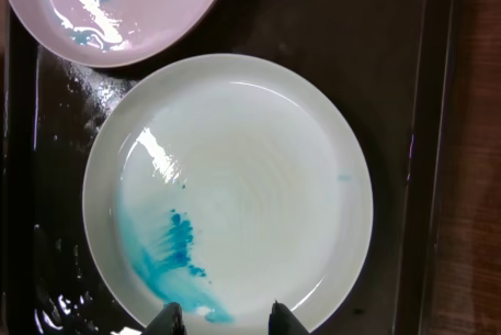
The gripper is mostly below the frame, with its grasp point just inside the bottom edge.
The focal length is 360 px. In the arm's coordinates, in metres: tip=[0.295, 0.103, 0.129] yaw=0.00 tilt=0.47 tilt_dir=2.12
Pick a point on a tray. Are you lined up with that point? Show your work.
Tray: at (405, 157)
Where the gripper would land: (282, 238)
Gap right in the picture ≈ 0.071 m
Gap up in the picture ≈ 0.050 m
Picture right, in the arm's axes = (cos(yaw), sin(yaw)) = (cos(0.00), sin(0.00)) = (1.000, 0.000)
Picture up, in the arm's axes = (-sin(yaw), cos(yaw)) = (0.000, 1.000)
Move = gap right · picture right + gap up · picture up = 0.071 · (1.000, 0.000) + 0.050 · (0.000, 1.000) = (0.071, 0.050) m
Target = tip + move = (0.295, 0.103) + (0.071, 0.050) = (0.366, 0.153) m
Distance to move = √(0.071² + 0.050²) = 0.087 m
Lined up (within 0.02 m)? 0.087 ≥ 0.02, so no
